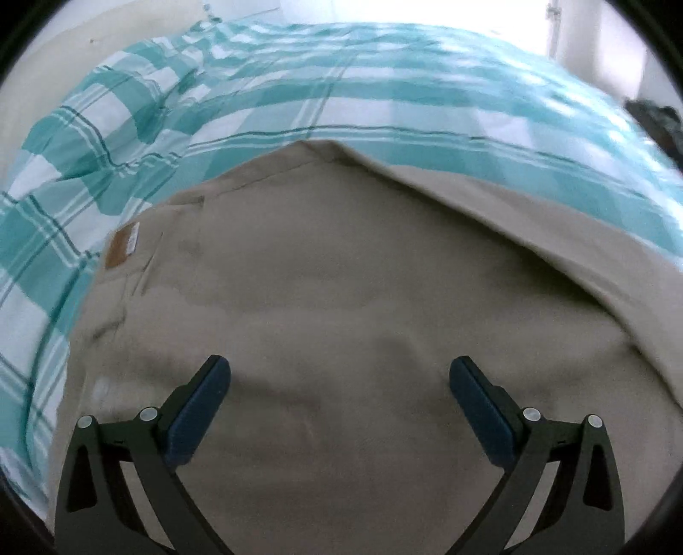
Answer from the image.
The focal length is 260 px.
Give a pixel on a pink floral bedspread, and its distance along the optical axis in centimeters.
No pink floral bedspread visible
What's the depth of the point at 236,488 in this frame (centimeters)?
8.4
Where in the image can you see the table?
Not in the image
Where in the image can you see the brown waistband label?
122,248
